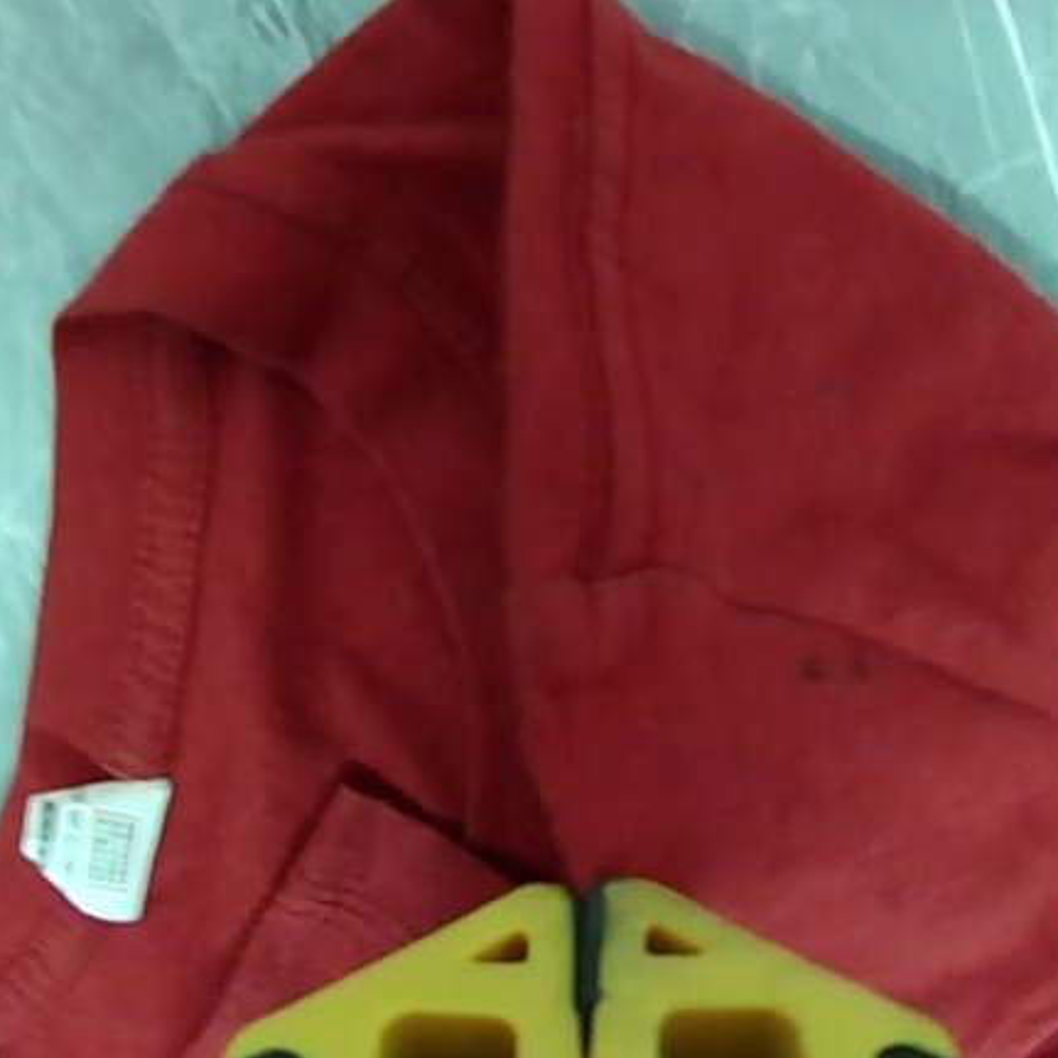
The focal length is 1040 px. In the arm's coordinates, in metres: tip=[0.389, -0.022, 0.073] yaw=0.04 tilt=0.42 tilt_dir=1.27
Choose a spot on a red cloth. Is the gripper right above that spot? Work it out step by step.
Red cloth: pixel (573, 487)
Where the gripper would land: (547, 712)
Offset right in the image ≈ 0.003 m
Offset up in the image ≈ 0.034 m
Image right, in the arm's axes = (cos(yaw), sin(yaw)) = (cos(0.04), sin(0.04)) = (0.999, 0.040)
Image up, in the arm's axes = (-sin(yaw), cos(yaw)) = (-0.040, 0.999)
Move = offset right × image right + offset up × image up = 0.003 × (0.999, 0.040) + 0.034 × (-0.040, 0.999) = (0.002, 0.034) m
Goal = tip + move = (0.389, -0.022) + (0.002, 0.034) = (0.391, 0.012) m
Length of the move = √(0.002² + 0.034²) = 0.034 m
Lined up (within 0.02 m)? 0.034 ≥ 0.02, so no
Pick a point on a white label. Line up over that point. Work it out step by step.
White label: pixel (89, 838)
Where the gripper would land: (547, 712)
Offset right in the image ≈ -0.072 m
Offset up in the image ≈ -0.021 m
Image right, in the arm's axes = (cos(yaw), sin(yaw)) = (cos(0.04), sin(0.04)) = (0.999, 0.040)
Image up, in the arm's axes = (-sin(yaw), cos(yaw)) = (-0.040, 0.999)
Move = offset right × image right + offset up × image up = -0.072 × (0.999, 0.040) + (-0.021) × (-0.040, 0.999) = (-0.071, -0.024) m
Goal = tip + move = (0.389, -0.022) + (-0.071, -0.024) = (0.318, -0.046) m
Length of the move = √((-0.071)² + (-0.024)²) = 0.075 m
Already lined up (within 0.02 m)? 0.075 ≥ 0.02, so no
